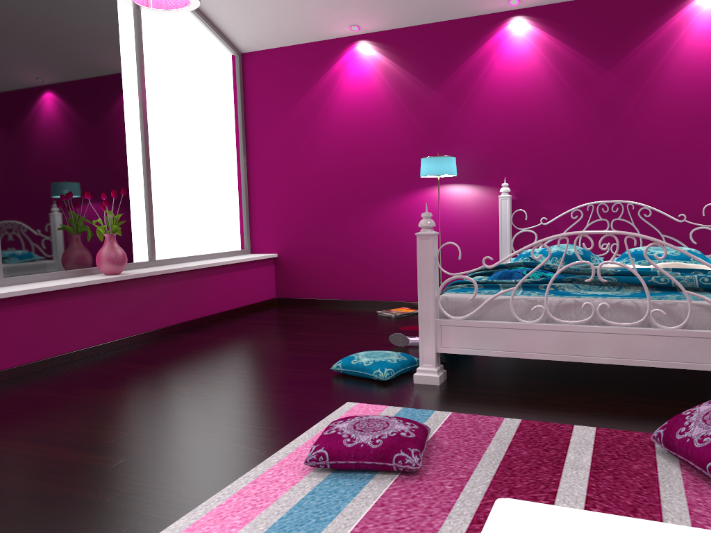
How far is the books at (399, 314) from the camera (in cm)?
534.6
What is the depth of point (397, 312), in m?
5.334
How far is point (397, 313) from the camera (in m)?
5.349
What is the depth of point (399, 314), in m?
5.343
